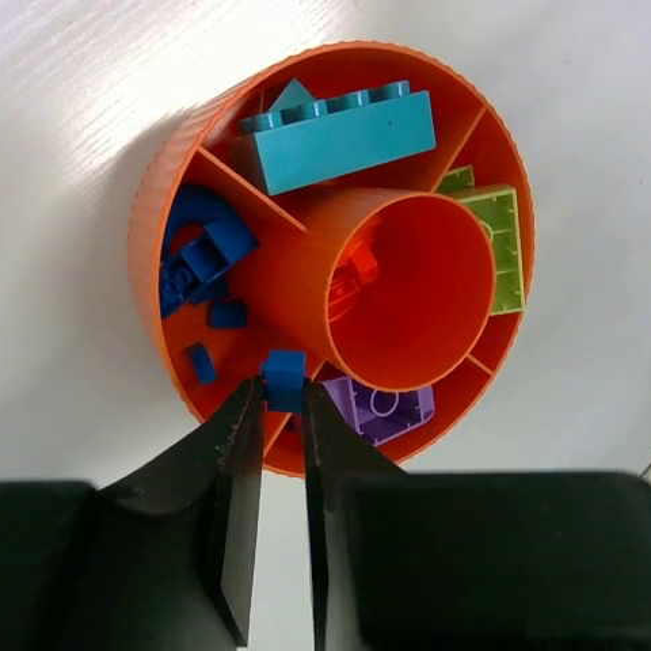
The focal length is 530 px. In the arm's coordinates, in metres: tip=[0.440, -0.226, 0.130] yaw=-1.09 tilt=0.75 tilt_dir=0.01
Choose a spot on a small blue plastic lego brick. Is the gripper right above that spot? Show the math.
Small blue plastic lego brick: pixel (197, 353)
Spot straight below the gripper: (282, 392)
Offset right in the picture ≈ -0.007 m
Offset up in the picture ≈ -0.009 m (measured parallel to the ground, though from here the point appears above the landing spot)
Picture right, in the arm's axes = (cos(yaw), sin(yaw)) = (cos(-1.09), sin(-1.09)) = (0.462, -0.887)
Picture up, in the arm's axes = (-sin(yaw), cos(yaw)) = (0.887, 0.462)
Move = offset right × picture right + offset up × picture up = -0.007 × (0.462, -0.887) + (-0.009) × (0.887, 0.462) = (-0.011, 0.002) m
Goal = tip + move = (0.440, -0.226) + (-0.011, 0.002) = (0.429, -0.224) m
Distance to move = √((-0.011)² + 0.002²) = 0.011 m
Lined up (within 0.02 m)? 0.011 < 0.02, so yes
